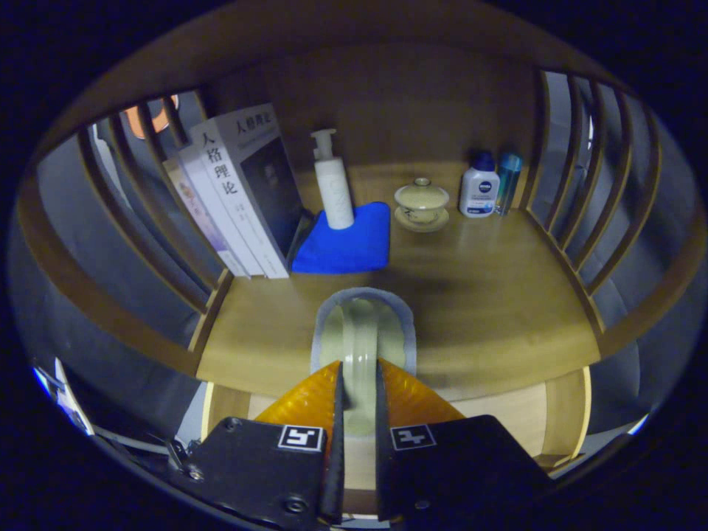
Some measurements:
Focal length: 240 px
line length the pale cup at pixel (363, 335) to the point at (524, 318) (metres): 0.216
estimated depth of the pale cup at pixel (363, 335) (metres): 0.137
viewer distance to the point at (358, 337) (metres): 0.136
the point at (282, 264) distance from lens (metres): 0.308
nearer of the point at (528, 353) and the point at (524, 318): point at (528, 353)
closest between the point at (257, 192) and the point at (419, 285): point at (257, 192)
